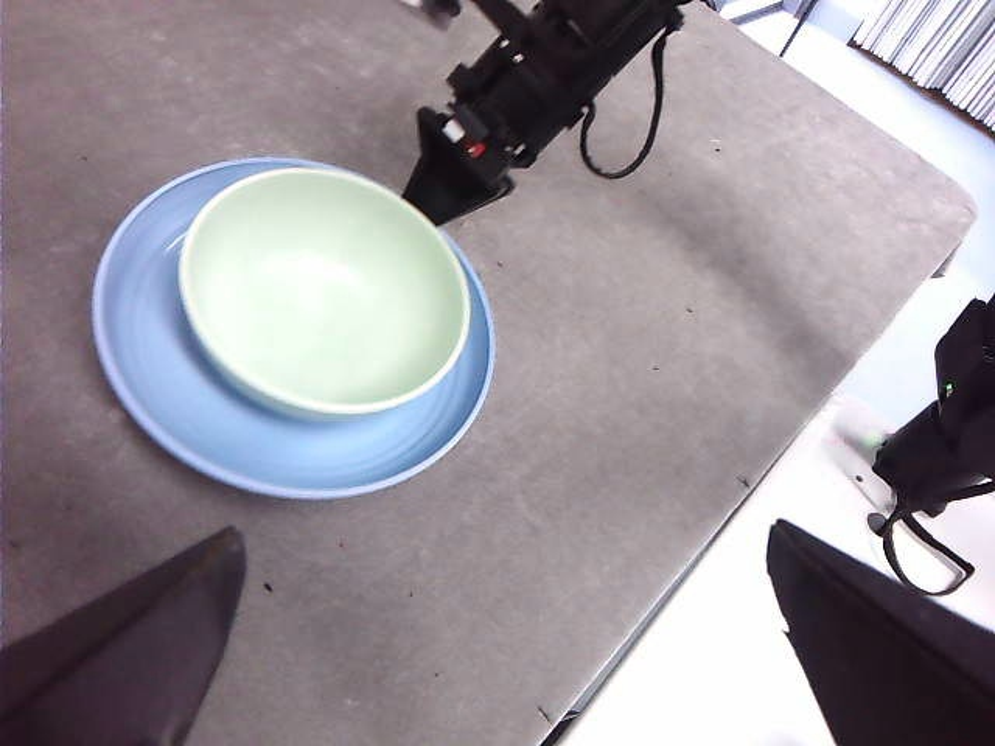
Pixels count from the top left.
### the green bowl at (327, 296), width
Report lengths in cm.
Approx. 16.0 cm

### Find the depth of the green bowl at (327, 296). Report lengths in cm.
Approx. 43.8 cm

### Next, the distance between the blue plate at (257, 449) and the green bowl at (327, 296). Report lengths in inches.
Approx. 4.2 in

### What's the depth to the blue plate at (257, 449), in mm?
Approx. 388 mm

